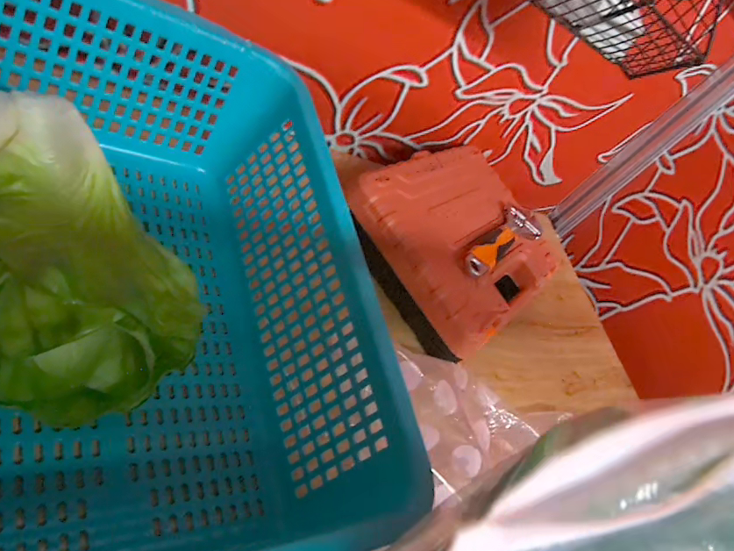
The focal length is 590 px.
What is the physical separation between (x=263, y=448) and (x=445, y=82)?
1.421ft

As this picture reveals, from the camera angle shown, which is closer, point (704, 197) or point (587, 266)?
point (704, 197)

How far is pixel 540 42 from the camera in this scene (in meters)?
0.654

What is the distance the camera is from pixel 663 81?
2.541ft

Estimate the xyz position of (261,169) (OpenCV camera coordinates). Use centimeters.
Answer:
(-7.8, -7.7, 47.6)

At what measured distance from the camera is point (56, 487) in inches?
12.78

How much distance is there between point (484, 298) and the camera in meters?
0.570

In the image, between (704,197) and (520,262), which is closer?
(520,262)

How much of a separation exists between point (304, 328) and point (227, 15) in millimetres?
274

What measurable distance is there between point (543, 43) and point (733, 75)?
338 mm

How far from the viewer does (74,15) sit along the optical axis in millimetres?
398

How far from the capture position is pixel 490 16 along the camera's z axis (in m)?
0.604

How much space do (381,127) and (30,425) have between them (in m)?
0.466

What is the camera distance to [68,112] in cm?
36.0

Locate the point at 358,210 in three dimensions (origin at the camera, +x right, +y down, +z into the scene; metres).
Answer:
(-0.004, -0.057, 0.557)

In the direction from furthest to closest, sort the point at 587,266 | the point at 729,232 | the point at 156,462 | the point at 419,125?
the point at 587,266
the point at 729,232
the point at 419,125
the point at 156,462

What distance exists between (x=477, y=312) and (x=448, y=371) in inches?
2.32

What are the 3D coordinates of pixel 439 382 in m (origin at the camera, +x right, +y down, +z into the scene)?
(0.070, 0.090, 0.526)

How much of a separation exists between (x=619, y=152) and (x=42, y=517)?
85.2cm

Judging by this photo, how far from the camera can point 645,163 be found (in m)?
0.879

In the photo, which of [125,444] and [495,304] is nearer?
[125,444]

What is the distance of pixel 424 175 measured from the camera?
0.623 m

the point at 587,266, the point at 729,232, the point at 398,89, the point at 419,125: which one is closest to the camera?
the point at 398,89
